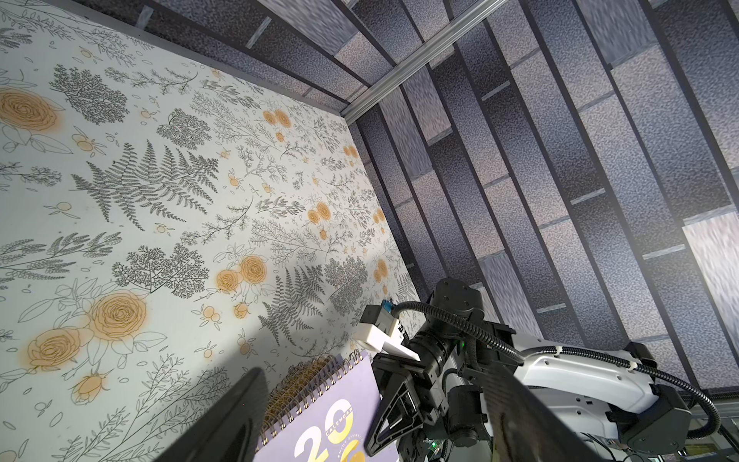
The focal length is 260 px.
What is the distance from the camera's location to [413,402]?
1.020 feet

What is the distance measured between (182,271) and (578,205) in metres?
0.820

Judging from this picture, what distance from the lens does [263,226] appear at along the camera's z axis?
0.413 meters

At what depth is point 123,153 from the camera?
29.1 centimetres

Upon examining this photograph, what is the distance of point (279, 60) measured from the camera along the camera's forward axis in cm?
56.0

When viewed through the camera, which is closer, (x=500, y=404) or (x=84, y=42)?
(x=500, y=404)

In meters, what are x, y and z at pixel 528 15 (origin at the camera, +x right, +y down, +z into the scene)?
(0.385, -0.497, 0.643)

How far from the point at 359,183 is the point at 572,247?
1.919 ft

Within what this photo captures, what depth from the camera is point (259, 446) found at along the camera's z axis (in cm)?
22.9

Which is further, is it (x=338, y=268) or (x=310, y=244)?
(x=338, y=268)

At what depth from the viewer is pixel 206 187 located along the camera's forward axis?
358 millimetres

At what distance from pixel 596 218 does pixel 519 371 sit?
496 mm

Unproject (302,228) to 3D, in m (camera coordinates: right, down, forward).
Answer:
(-0.131, -0.003, 0.480)

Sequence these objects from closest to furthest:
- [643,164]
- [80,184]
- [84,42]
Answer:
1. [80,184]
2. [84,42]
3. [643,164]

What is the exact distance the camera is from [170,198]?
0.315 meters

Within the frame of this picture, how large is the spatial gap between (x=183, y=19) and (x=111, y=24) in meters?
0.097

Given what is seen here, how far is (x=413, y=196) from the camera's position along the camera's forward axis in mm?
833
